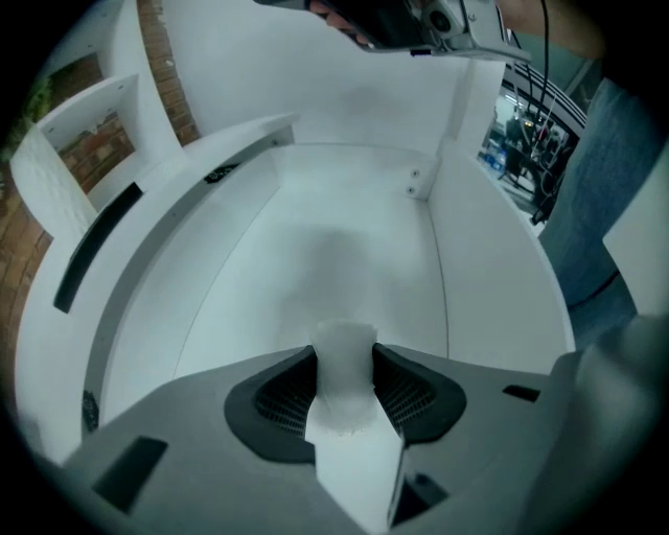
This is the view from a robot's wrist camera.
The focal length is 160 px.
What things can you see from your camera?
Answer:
I can see an open white drawer, my gripper's black fingers with a whitish object between them, white shelving, a brick-patterned surface, cables and part of a person in jeans.
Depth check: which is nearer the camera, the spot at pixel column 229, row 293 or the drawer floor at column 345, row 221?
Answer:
The spot at pixel column 229, row 293.
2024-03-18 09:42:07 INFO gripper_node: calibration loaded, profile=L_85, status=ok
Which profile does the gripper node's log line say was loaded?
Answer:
The log line gives the profile as L_85.
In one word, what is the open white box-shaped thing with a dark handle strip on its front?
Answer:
Drawer
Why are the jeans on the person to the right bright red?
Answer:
The jeans on the right aren't red; they're blue.
